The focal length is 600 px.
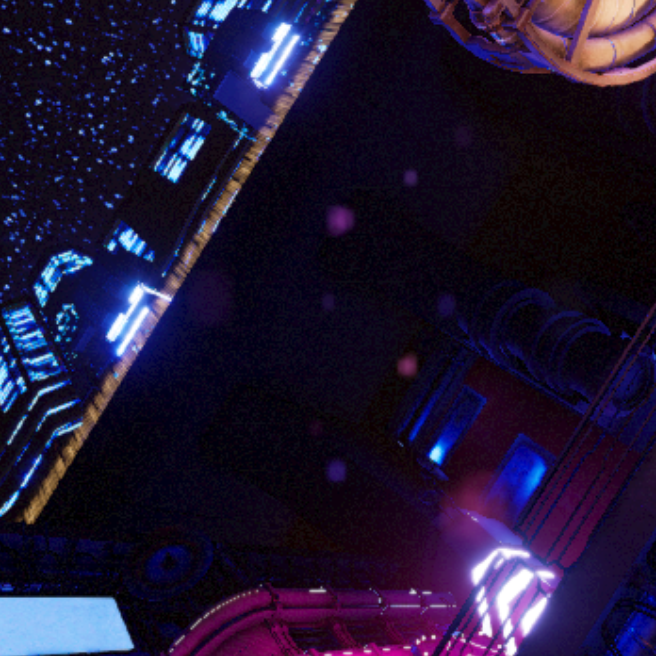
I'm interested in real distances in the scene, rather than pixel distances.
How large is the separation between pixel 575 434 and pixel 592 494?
48.9 metres

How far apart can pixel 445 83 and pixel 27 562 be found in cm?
5835

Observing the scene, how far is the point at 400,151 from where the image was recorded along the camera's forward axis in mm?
66061

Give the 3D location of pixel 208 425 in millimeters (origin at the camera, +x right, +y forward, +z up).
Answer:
(-12768, 67889, -10460)

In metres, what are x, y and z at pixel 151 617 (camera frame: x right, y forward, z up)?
(-10.49, 38.50, -17.48)

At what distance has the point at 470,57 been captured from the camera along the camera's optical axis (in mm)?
62821

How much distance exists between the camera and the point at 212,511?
73814 millimetres

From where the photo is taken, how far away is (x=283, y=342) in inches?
2701

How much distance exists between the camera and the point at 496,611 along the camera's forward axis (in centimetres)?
4527

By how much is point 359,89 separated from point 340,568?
156ft

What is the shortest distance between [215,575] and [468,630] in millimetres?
21923

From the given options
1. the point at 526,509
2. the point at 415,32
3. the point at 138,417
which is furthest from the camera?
the point at 138,417

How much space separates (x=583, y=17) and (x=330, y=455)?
2288 inches

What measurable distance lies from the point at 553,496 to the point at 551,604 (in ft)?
165

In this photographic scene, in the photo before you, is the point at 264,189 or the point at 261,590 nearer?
the point at 261,590

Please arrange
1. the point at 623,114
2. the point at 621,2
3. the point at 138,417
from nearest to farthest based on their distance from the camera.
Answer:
the point at 621,2 → the point at 623,114 → the point at 138,417

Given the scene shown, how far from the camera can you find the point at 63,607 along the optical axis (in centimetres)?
3517

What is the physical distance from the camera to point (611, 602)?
9.16 meters

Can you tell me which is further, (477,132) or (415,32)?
(477,132)

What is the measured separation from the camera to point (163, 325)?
71.4 meters

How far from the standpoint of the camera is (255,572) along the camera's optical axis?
161ft

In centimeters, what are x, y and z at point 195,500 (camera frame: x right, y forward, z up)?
(-1485, 7154, -1957)
